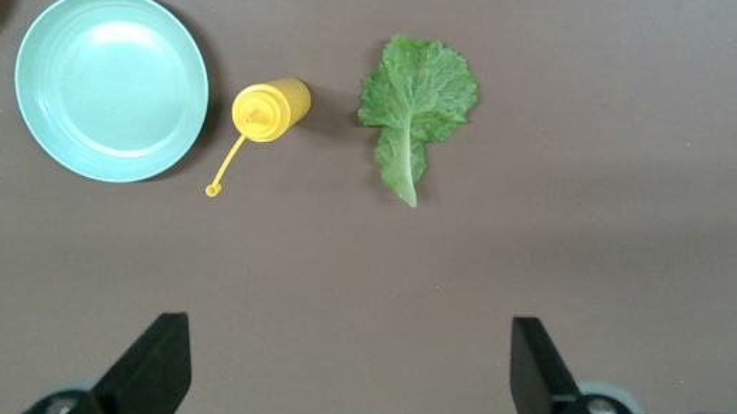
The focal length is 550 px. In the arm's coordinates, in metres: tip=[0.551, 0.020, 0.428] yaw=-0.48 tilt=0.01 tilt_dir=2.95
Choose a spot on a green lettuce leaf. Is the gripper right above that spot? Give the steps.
Green lettuce leaf: at (418, 98)
Going straight down, the gripper lands at: (382, 139)
Offset right in the picture ≈ 0.037 m
Offset up in the picture ≈ 0.043 m
Picture right, in the arm's axes = (cos(yaw), sin(yaw)) = (cos(-0.48), sin(-0.48)) = (0.887, -0.462)
Picture up, in the arm's axes = (-sin(yaw), cos(yaw)) = (0.462, 0.887)
Move = offset right × picture right + offset up × picture up = 0.037 × (0.887, -0.462) + 0.043 × (0.462, 0.887) = (0.053, 0.021) m
Target = tip + move = (0.551, 0.020) + (0.053, 0.021) = (0.604, 0.041) m
Length of the move = √(0.053² + 0.021²) = 0.057 m
Lined up (within 0.02 m)? 0.057 ≥ 0.02, so no
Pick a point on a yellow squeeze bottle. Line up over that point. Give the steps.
Yellow squeeze bottle: at (267, 109)
Going straight down, the gripper lands at: (382, 139)
Offset right in the picture ≈ -0.088 m
Offset up in the picture ≈ 0.044 m
Picture right, in the arm's axes = (cos(yaw), sin(yaw)) = (cos(-0.48), sin(-0.48)) = (0.887, -0.462)
Picture up, in the arm's axes = (-sin(yaw), cos(yaw)) = (0.462, 0.887)
Move = offset right × picture right + offset up × picture up = -0.088 × (0.887, -0.462) + 0.044 × (0.462, 0.887) = (-0.058, 0.080) m
Target = tip + move = (0.551, 0.020) + (-0.058, 0.080) = (0.493, 0.100) m
Length of the move = √((-0.058)² + 0.080²) = 0.099 m
Already lined up (within 0.02 m)? 0.099 ≥ 0.02, so no
